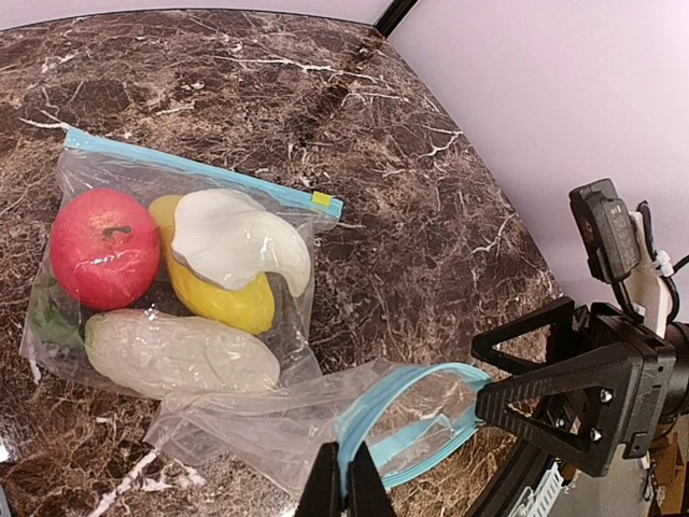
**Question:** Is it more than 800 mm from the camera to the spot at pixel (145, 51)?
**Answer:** no

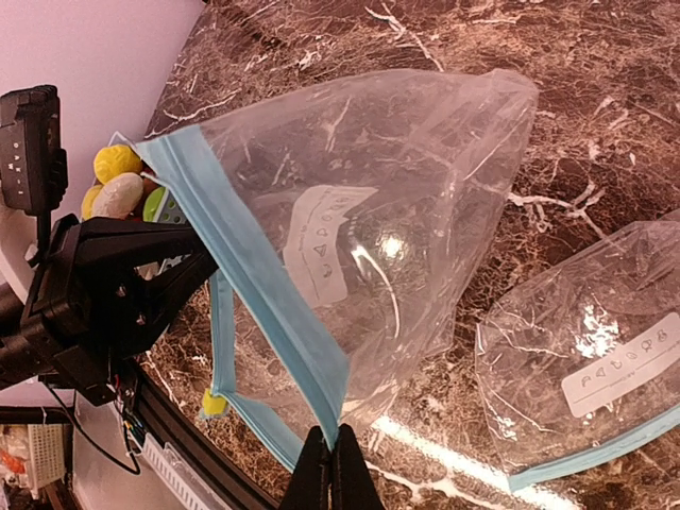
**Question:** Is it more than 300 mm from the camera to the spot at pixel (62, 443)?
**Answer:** yes

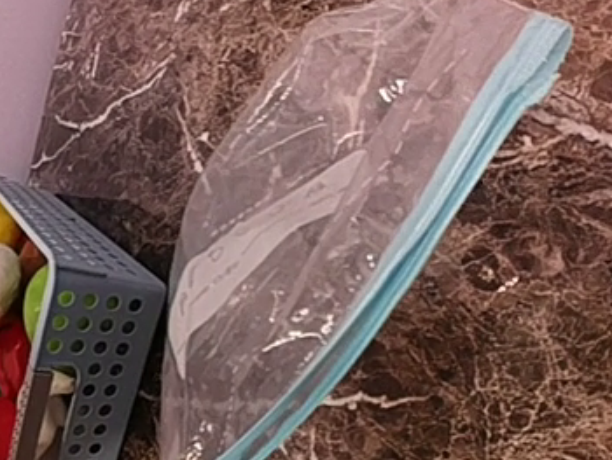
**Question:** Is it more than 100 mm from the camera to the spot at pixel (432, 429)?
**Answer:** yes

